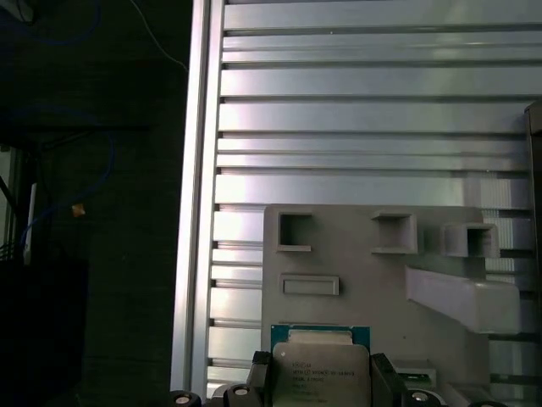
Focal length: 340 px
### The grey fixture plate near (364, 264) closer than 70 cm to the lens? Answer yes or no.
Yes

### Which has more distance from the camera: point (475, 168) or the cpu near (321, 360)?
Point (475, 168)

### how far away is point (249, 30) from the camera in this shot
37.6 cm

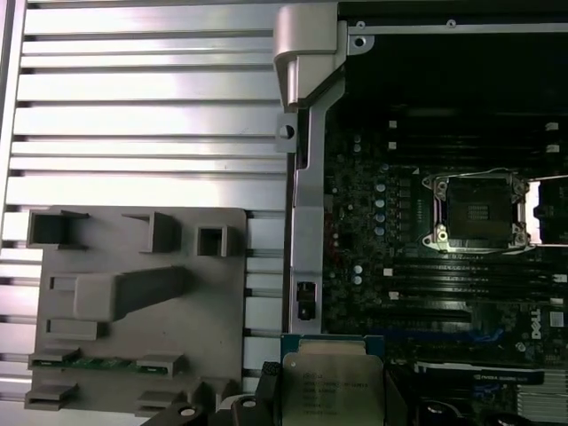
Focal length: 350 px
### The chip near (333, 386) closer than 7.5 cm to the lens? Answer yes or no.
No

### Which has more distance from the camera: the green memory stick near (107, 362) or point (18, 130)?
Point (18, 130)

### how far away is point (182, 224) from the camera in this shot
36.0 cm

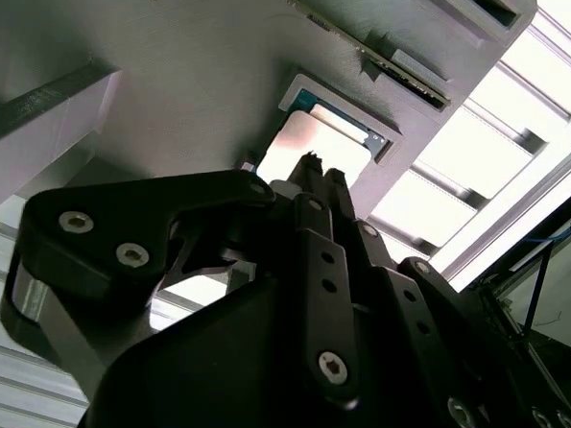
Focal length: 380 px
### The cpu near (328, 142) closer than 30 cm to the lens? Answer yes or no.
Yes

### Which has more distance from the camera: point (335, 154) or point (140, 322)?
Point (335, 154)

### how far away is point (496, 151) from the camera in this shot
19.6 cm

